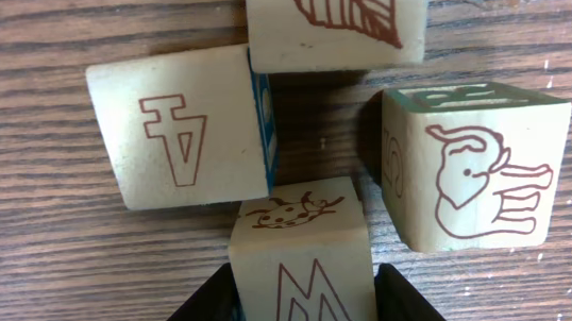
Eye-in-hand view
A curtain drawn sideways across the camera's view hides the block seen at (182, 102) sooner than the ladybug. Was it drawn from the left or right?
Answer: left
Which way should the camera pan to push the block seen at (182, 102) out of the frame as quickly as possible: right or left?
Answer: right
